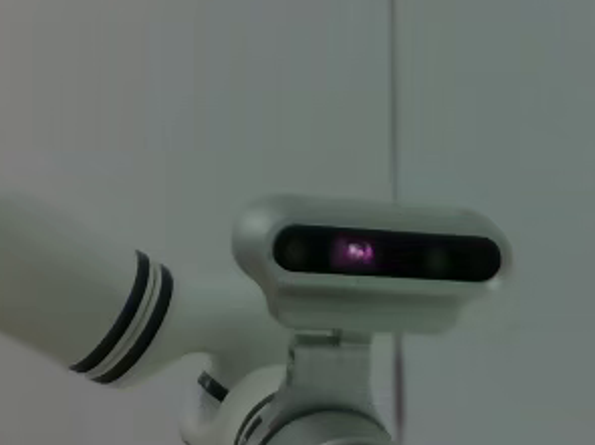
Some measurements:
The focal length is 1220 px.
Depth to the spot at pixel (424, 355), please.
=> About 31.2 inches.
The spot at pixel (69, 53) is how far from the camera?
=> About 30.3 inches.
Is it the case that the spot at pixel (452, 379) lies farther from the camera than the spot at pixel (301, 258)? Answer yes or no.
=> Yes.
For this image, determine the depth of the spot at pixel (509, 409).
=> About 31.5 inches.
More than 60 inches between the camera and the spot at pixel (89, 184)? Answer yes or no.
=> No.
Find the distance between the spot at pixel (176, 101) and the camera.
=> About 30.5 inches.
